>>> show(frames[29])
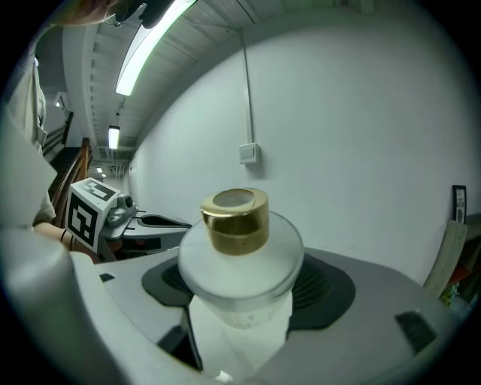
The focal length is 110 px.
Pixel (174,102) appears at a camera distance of 0.956 m.
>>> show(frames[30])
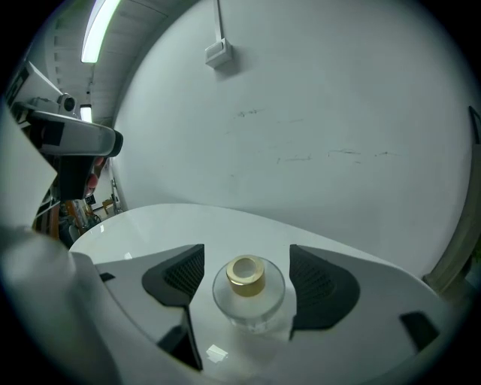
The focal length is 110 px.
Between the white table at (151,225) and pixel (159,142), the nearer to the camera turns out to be the white table at (151,225).
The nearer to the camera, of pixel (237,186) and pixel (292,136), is pixel (292,136).
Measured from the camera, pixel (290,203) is 0.320 m away.
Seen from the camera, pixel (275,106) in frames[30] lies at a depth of 0.258 m.
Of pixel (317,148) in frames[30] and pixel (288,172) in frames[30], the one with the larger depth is pixel (288,172) in frames[30].
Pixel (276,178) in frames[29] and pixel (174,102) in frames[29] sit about 1.387 m from each other.
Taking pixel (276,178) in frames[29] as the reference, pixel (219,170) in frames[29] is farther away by 0.166 m.
